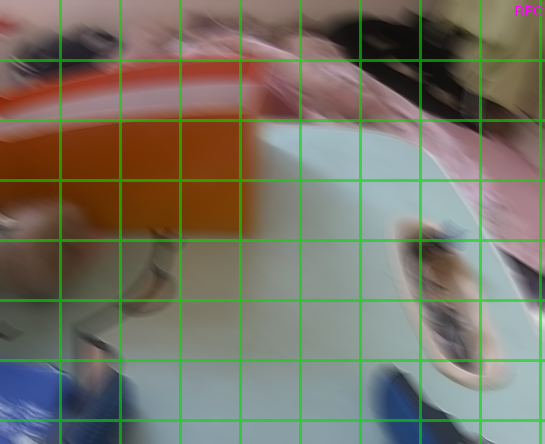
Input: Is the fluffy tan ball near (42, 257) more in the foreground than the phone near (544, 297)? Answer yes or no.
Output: yes
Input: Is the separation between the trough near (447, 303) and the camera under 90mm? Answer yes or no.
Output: no
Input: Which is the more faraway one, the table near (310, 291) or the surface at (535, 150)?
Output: the surface at (535, 150)
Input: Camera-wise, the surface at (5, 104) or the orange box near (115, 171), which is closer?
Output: the orange box near (115, 171)
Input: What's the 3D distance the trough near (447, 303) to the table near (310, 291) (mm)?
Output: about 66mm
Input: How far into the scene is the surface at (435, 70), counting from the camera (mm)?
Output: about 1046mm
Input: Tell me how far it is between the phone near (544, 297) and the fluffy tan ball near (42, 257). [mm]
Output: about 465mm
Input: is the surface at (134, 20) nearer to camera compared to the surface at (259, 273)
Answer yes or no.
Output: no
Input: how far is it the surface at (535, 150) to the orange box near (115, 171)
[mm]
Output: about 1073mm
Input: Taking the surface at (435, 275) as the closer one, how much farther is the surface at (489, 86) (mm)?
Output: about 617mm
